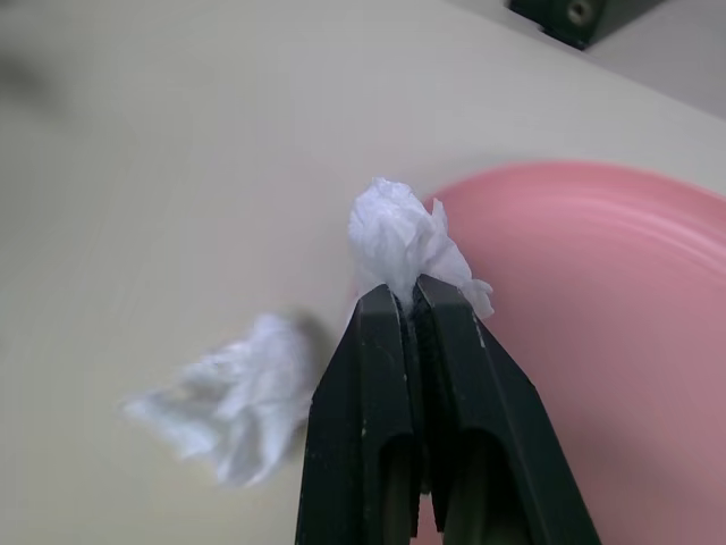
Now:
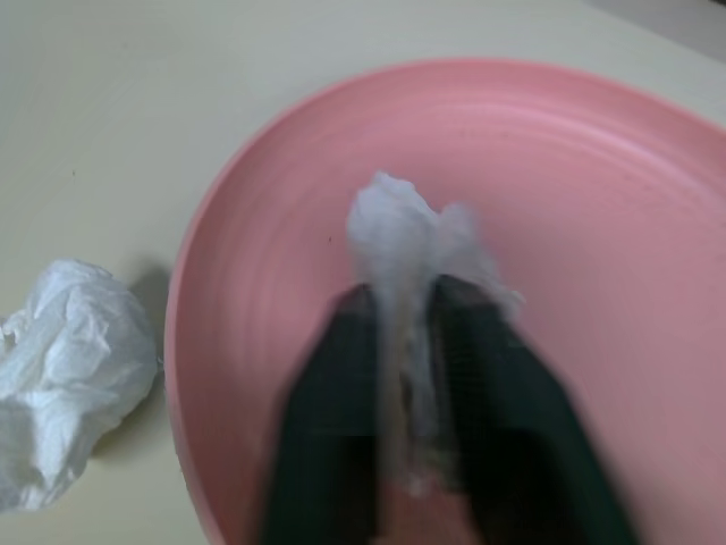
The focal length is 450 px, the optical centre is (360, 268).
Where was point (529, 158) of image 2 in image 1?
[608, 246]
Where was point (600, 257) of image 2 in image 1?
[671, 338]
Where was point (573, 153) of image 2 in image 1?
[648, 243]
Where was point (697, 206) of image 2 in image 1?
out of view
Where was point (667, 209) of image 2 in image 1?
out of view
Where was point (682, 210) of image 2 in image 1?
out of view
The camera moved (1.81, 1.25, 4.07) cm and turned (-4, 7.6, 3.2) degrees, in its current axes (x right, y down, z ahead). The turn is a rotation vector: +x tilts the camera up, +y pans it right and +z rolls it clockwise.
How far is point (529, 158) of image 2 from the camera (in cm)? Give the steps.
Same point in image 1: (608, 246)
Lens distortion: small
Corrected for the turn = (608, 246) rotated by (4, -7.6, -3.2) degrees = (534, 205)
Disparity in y = 205 - 158 = 47 px
Pixels from centre = 205 - 268 = -63 px
Depth = (focal length × move down - pixels from centre × move ahead) / disparity = (450 × 1.25 - (-63) × 4.07) / 47 = (562.5 - (-256.41)) / 47 = 818.91 / 47 = 17.4 cm
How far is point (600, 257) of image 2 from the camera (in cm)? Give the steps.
Same point in image 1: (671, 338)
Lens distortion: small
Corrected for the turn = (671, 338) rotated by (4, -7.6, -3.2) degrees = (590, 288)
Disparity in y = 288 - 257 = 31 px
Pixels from centre = 288 - 268 = 20 px
Depth = (focal length × move down - pixels from centre × move ahead) / disparity = (450 × 1.25 - 20 × 4.07) / 31 = (562.5 - 81.4) / 31 = 481.1 / 31 = 15.5 cm
